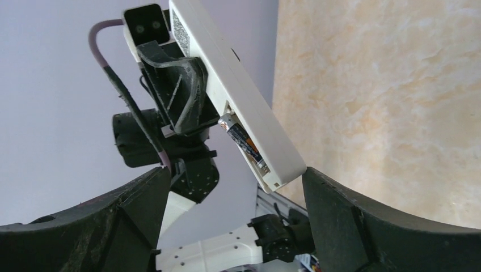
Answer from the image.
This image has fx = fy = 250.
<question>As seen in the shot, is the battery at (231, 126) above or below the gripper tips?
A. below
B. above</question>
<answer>B</answer>
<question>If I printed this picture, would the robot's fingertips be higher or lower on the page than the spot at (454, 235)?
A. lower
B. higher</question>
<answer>B</answer>
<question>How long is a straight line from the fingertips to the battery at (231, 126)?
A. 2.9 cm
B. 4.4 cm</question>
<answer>A</answer>
